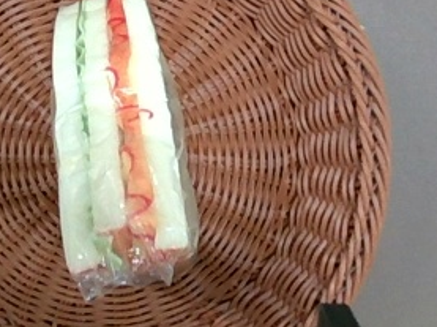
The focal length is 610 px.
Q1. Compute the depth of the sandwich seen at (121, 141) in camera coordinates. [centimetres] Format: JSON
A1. {"estimate_cm": 25.4}

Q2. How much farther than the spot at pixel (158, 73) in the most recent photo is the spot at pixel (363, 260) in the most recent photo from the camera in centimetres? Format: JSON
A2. {"estimate_cm": 4.4}

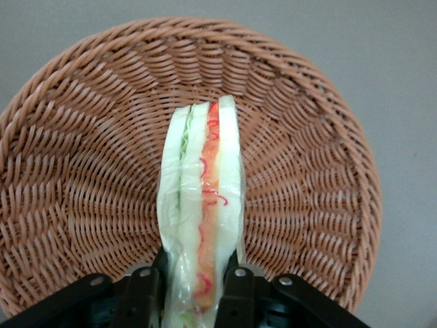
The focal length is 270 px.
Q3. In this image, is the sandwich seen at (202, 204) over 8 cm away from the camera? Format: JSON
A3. {"estimate": true}

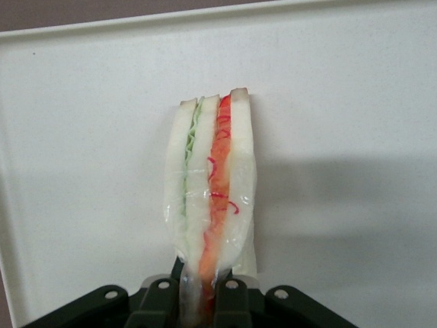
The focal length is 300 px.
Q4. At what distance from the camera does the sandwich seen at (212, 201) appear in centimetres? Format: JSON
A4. {"estimate_cm": 14.0}

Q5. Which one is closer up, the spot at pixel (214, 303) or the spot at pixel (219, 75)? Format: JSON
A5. {"estimate": "spot at pixel (214, 303)"}

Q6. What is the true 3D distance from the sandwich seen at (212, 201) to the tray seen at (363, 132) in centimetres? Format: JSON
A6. {"estimate_cm": 12.5}

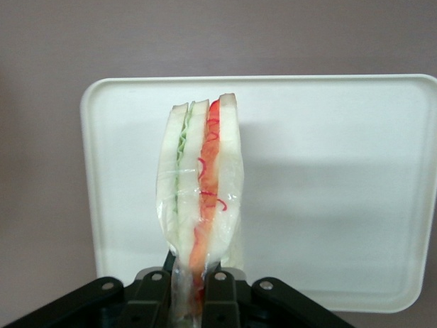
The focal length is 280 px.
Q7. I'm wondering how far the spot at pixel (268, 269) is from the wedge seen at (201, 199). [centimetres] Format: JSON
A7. {"estimate_cm": 22.9}

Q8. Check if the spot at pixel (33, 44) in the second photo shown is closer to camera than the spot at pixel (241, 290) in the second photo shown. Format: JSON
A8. {"estimate": false}

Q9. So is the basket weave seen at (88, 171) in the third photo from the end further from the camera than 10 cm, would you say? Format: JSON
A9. {"estimate": true}

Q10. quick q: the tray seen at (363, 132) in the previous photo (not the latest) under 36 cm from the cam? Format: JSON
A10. {"estimate": true}

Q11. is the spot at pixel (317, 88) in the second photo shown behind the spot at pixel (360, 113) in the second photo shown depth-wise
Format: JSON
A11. {"estimate": false}

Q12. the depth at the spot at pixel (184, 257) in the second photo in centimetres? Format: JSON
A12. {"estimate_cm": 13.5}

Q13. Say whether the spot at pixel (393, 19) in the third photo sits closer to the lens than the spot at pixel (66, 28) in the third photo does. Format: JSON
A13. {"estimate": true}

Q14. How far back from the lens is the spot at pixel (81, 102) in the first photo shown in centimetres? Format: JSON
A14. {"estimate_cm": 26.1}

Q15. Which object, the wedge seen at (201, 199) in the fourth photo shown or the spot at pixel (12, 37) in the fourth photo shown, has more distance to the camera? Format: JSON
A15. {"estimate": "spot at pixel (12, 37) in the fourth photo shown"}

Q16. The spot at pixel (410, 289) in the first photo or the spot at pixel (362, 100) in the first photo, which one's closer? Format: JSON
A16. {"estimate": "spot at pixel (362, 100) in the first photo"}

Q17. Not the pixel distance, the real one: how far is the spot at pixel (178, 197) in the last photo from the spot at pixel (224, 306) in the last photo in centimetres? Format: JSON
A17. {"estimate_cm": 6.4}

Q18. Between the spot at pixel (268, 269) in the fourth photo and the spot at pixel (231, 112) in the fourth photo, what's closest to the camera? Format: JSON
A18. {"estimate": "spot at pixel (231, 112) in the fourth photo"}

